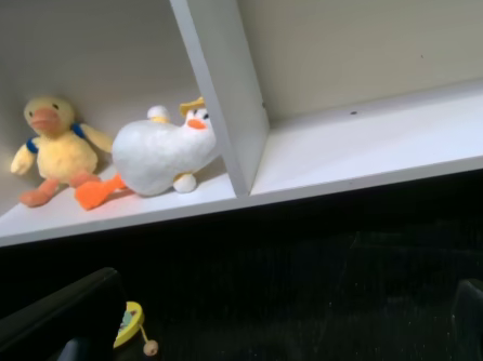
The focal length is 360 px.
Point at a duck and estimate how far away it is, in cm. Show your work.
Pixel: (60, 149)
Endpoints: (51, 197), (73, 107)
Apparent size = √((73 − 51)² + (197 − 107)²) = 93 px
True size ≈ 11.3 cm
Depth = focal length × true size ÷ apparent size = 360 × 11.3 ÷ 93 = 43.7 cm
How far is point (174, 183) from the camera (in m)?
0.348
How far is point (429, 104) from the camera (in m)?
0.424
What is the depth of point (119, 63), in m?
0.430
